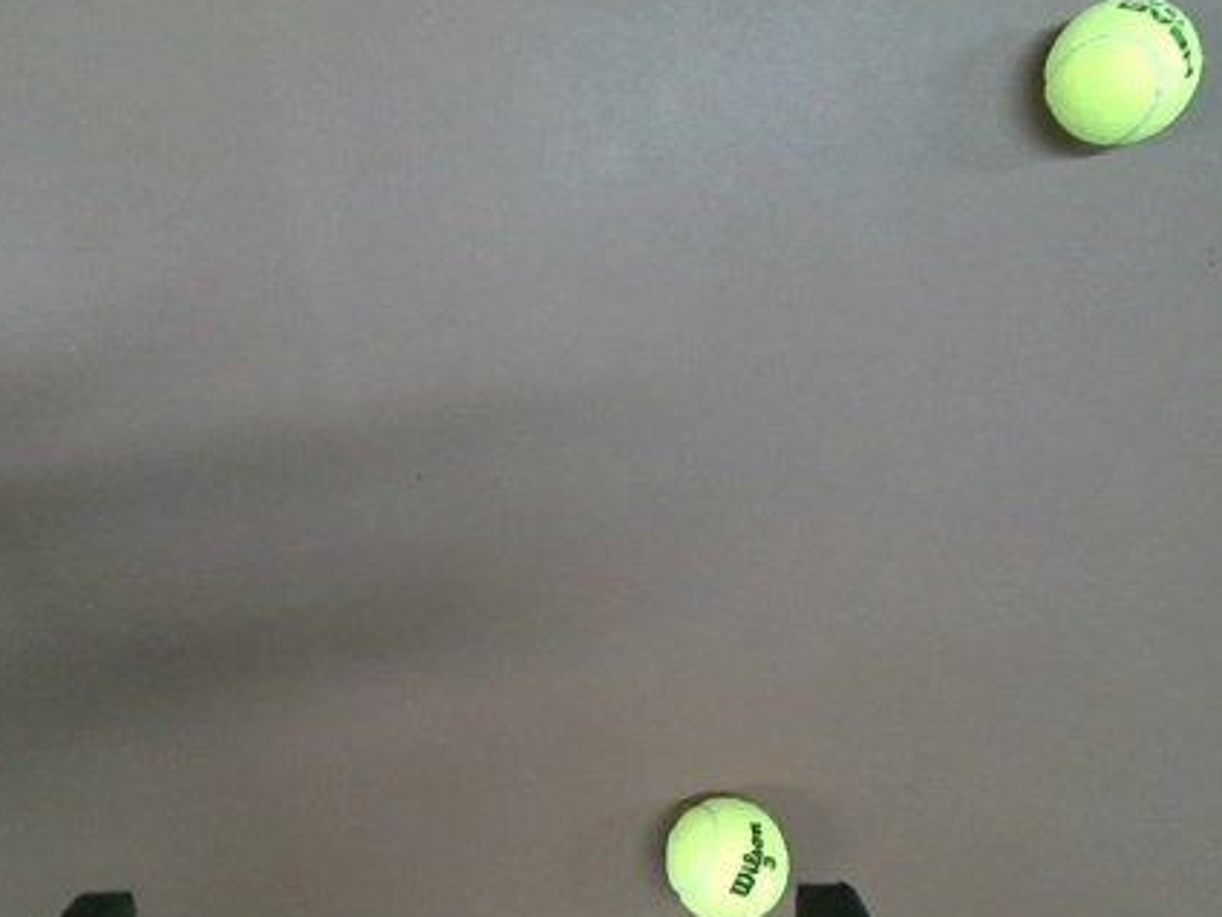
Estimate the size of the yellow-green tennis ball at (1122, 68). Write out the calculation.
Actual span ≈ 6.6 cm
Opposite edges: (1074, 20), (1174, 120)
Span in the image = √((1174 − 1074)² + (120 − 20)²) = 141 px
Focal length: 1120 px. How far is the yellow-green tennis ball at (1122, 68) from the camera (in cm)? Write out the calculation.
Distance from the camera = focal length × actual span ÷ span in the image = 1120 × 6.6 ÷ 141 = 52.4 cm
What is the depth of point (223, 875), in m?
0.68
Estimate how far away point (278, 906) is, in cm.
68.0
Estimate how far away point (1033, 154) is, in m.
0.57
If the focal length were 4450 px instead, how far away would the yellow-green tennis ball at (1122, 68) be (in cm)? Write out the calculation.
Distance from the camera = focal length × actual span ÷ span in the image = 4450 × 6.6 ÷ 141 = 208.3 cm
